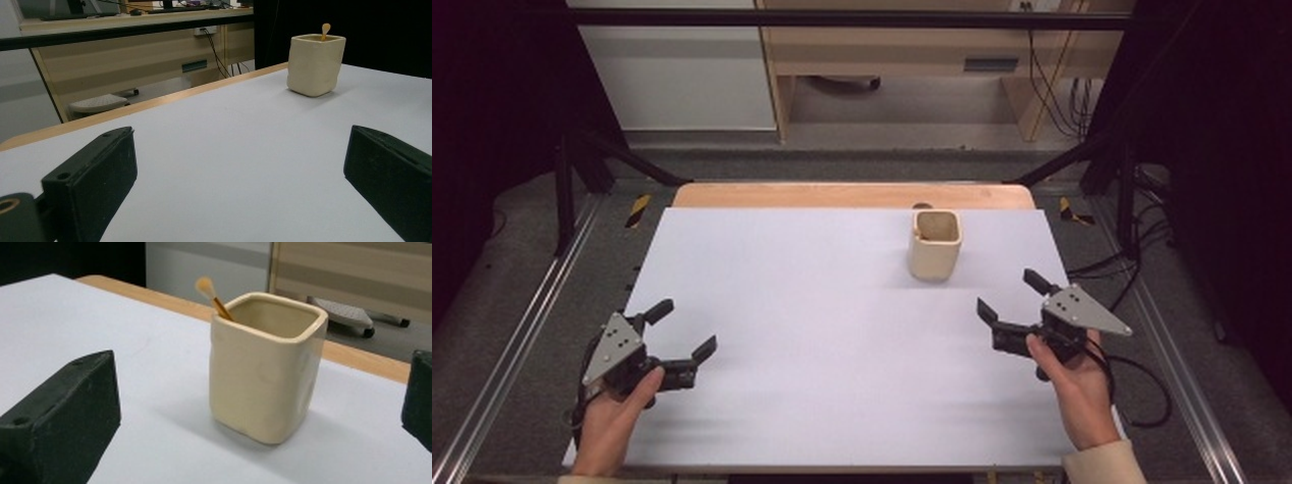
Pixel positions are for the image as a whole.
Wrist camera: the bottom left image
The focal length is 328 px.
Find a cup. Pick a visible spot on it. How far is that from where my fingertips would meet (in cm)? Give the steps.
Where the fingertips would meet: pixel (258, 363), depth ≈ 11.2 cm
Cup: pixel (265, 365), depth ≈ 24.3 cm
Forward = object depth - fingertip depth = 24.3 - 11.2 = 13.1 cm
Right of the fingertips ≈ 1.6 cm
Down from the fingertips ≈ 1.0 cm
Total distance = √(forward² + right² + down²) = √(13.1² + 1.6² + 1.0²) = 13.2 cm
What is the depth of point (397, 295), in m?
1.314
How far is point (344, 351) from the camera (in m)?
0.488
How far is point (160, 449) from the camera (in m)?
0.276
